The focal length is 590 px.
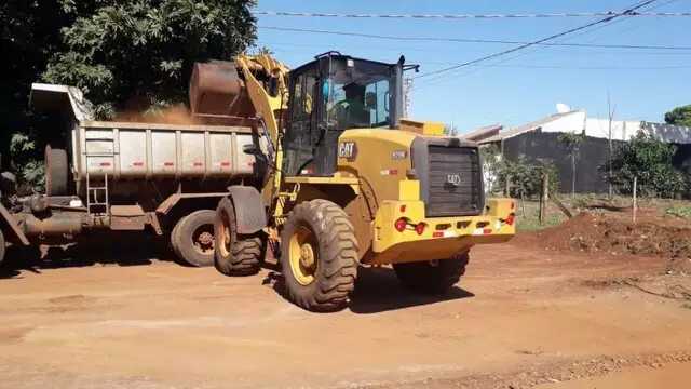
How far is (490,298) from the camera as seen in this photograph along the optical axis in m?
8.09

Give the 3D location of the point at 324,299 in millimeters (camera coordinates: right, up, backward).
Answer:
(-244, -1222, -6883)

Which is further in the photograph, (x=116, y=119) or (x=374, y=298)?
(x=116, y=119)

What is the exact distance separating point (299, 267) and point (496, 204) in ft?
8.48

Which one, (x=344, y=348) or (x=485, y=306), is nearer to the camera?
(x=344, y=348)

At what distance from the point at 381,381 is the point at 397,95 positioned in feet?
14.0

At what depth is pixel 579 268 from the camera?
10.6 meters

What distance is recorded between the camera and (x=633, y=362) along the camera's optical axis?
18.1 feet

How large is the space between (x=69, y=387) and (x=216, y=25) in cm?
843

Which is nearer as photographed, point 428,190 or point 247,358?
point 247,358

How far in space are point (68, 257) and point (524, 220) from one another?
11.6m

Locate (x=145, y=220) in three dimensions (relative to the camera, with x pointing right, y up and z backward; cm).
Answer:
(-342, -45, -1013)

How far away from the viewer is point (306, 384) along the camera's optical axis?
484cm

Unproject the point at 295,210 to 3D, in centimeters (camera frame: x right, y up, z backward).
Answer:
(-63, -20, -748)

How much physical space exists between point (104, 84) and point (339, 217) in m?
6.75

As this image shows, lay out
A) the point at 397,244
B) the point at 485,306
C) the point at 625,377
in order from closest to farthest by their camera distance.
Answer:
the point at 625,377 < the point at 397,244 < the point at 485,306

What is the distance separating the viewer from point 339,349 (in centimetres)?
579

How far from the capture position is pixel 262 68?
33.7 feet

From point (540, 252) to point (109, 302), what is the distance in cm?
864

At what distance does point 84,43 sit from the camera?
436 inches

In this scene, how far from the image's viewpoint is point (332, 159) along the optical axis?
7.82 metres

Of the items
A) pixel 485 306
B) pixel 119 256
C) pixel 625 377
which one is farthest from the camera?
pixel 119 256

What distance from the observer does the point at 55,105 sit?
1078cm
